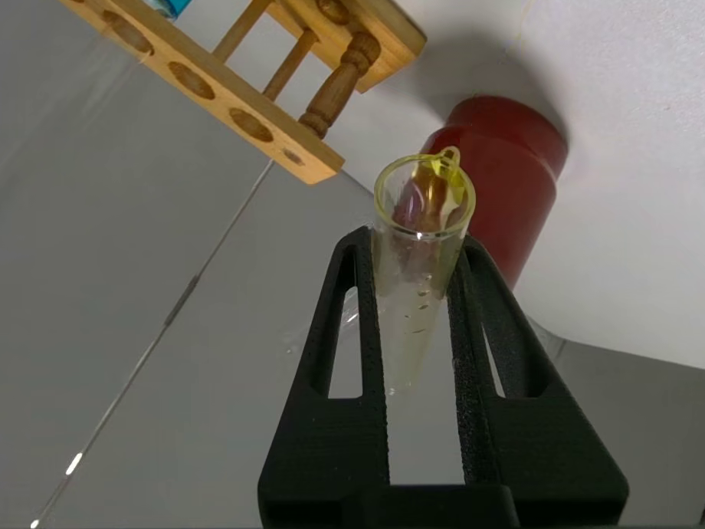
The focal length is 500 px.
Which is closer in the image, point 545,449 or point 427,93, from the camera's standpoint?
point 545,449

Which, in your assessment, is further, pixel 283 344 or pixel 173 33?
pixel 283 344

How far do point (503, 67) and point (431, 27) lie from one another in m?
0.040

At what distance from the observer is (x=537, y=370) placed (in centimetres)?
8.5

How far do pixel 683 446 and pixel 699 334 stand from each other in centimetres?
47.6

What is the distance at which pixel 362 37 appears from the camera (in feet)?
0.805

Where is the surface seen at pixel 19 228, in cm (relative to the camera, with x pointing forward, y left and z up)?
(36.6, 24.2, 2.6)

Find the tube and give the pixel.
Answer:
[420, 298]

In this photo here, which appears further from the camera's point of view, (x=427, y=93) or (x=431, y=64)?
(x=427, y=93)

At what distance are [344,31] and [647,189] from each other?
0.180 meters

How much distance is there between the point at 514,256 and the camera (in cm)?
23.9

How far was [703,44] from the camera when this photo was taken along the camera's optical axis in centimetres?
17.1

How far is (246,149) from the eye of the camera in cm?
42.8

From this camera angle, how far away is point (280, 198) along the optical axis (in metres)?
0.443

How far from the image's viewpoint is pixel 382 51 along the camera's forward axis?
0.820 feet

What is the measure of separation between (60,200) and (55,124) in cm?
5.6

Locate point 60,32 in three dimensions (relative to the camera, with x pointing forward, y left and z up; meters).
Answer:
(0.367, 0.214, 0.170)

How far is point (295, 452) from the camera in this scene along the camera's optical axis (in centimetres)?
7.3
